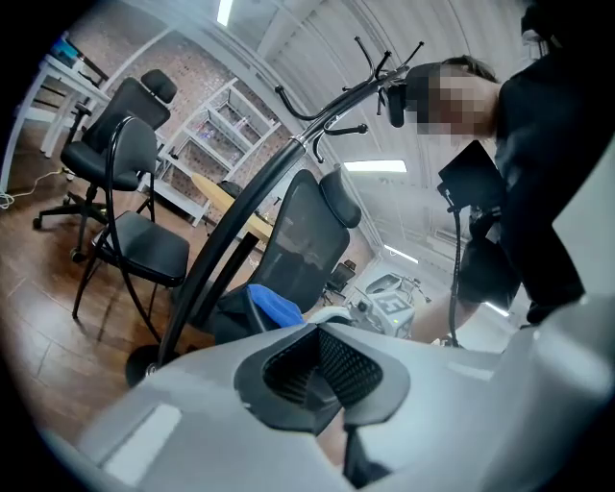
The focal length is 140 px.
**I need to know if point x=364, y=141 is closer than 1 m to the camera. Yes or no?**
no

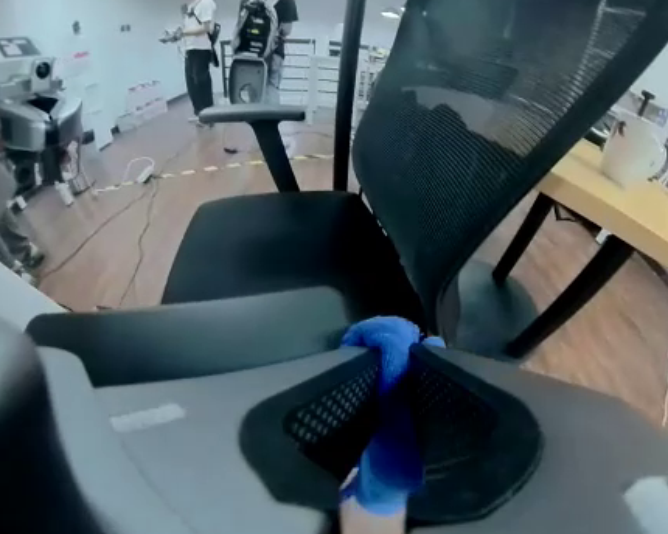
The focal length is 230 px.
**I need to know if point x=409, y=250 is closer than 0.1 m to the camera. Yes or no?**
no

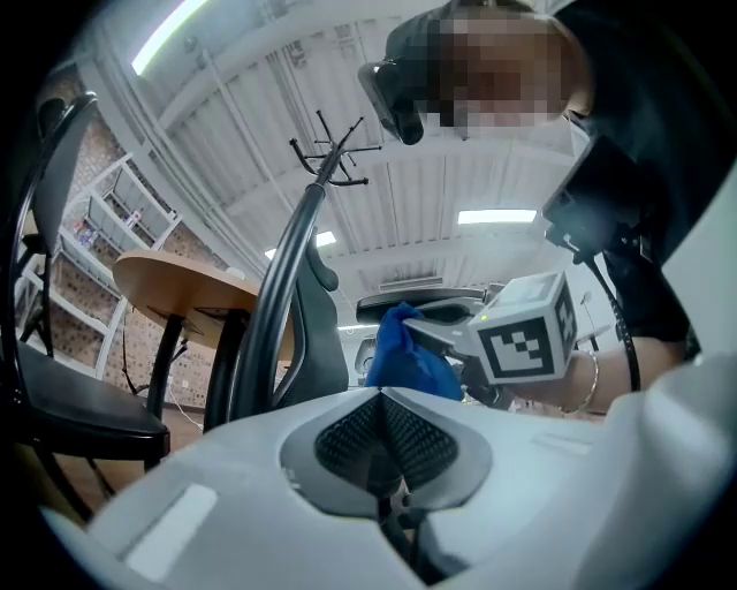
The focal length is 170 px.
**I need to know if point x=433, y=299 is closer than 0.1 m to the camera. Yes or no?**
no

